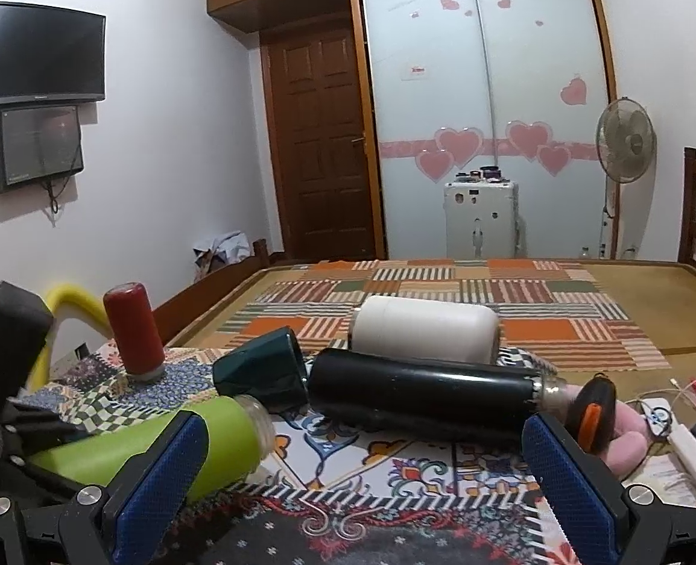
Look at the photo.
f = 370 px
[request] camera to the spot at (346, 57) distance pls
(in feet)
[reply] about 8.1 feet
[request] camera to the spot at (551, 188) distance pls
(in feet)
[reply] about 6.2 feet
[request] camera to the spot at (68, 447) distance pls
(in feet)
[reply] about 0.5 feet
